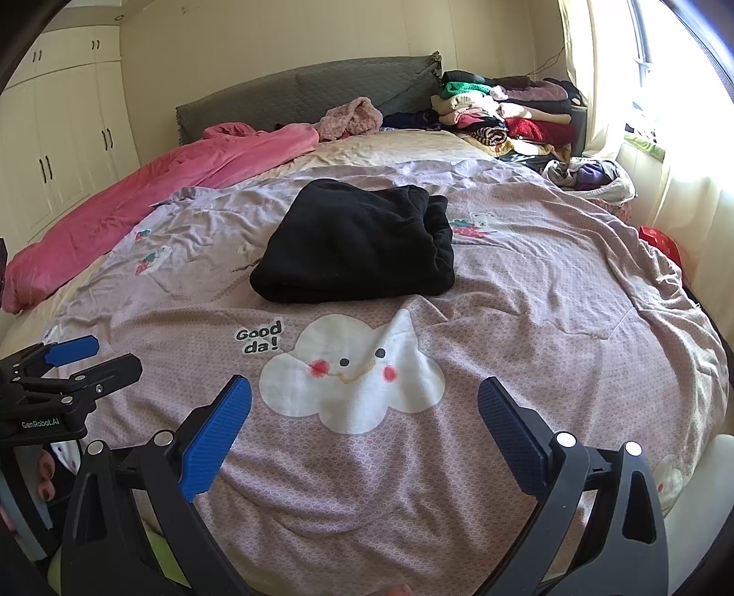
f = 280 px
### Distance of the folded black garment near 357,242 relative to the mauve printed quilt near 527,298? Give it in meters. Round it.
about 0.17 m

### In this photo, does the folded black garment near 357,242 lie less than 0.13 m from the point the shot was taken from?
no

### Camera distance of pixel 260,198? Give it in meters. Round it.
about 0.54 m

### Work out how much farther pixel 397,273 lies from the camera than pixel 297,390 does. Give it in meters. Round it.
about 0.05 m

